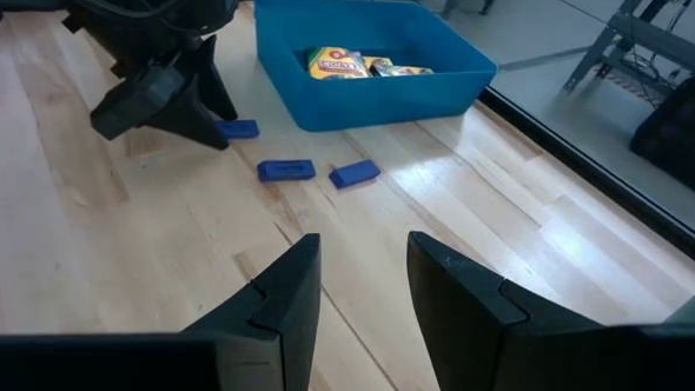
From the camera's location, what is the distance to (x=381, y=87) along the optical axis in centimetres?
38.7

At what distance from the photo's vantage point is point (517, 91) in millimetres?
2579

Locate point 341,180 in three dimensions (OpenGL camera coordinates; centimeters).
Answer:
(-0.6, 1.4, -35.2)

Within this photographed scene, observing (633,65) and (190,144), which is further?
(633,65)

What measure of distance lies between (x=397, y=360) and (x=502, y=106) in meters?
0.384

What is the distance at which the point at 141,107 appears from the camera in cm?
24.7

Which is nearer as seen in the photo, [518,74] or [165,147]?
[165,147]

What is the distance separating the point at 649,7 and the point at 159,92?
10.973 ft

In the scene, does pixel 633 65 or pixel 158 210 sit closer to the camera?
pixel 158 210

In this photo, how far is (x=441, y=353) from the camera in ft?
0.282

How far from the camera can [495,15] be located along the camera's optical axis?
3536mm

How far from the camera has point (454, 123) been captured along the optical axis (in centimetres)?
47.8

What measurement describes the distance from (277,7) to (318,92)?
0.574ft

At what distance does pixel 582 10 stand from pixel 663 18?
1296mm

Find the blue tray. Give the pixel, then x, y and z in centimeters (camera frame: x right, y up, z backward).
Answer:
(365, 91), at (1.8, 10.4, -38.3)

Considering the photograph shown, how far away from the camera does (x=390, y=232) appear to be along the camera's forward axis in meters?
0.332

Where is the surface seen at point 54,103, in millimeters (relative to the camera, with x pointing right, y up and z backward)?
(-270, 85, -343)

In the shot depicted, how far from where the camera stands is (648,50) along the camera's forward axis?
7.854ft
